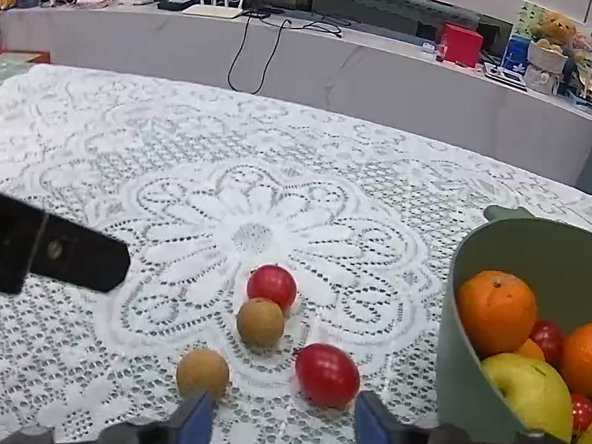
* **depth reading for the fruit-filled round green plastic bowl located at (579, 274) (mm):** 270
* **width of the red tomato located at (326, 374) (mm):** 28
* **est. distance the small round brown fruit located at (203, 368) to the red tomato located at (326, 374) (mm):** 59
